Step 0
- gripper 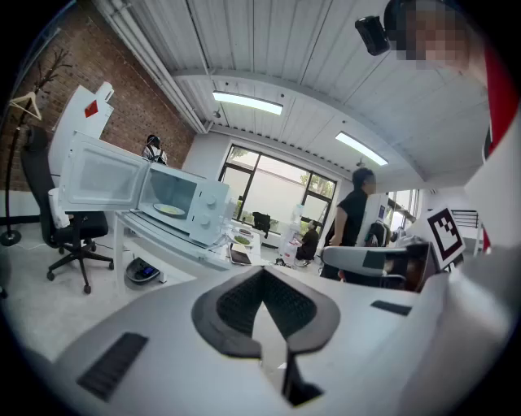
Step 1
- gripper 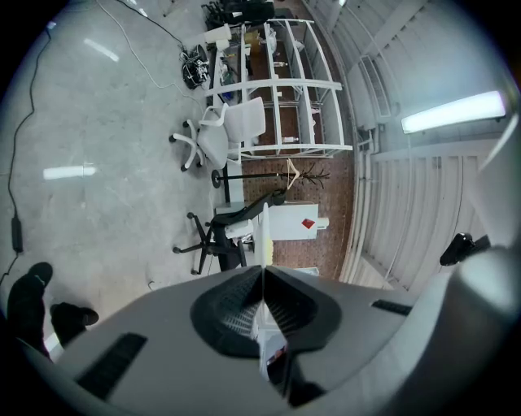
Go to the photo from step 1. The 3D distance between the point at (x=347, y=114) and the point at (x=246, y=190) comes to 2.46m.
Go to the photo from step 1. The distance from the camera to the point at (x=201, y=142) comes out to 0.82m.
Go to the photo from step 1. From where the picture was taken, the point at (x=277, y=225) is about 1.61m away.
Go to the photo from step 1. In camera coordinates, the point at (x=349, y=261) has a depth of 2.06m.
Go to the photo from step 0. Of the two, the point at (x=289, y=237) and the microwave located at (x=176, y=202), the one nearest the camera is the microwave located at (x=176, y=202).
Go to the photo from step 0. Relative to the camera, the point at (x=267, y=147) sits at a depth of 3.09m.
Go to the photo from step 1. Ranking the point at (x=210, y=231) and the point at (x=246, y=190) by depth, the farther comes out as the point at (x=246, y=190).
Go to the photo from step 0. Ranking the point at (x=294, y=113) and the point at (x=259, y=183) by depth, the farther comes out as the point at (x=259, y=183).
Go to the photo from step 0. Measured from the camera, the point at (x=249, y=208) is 3.24m away.
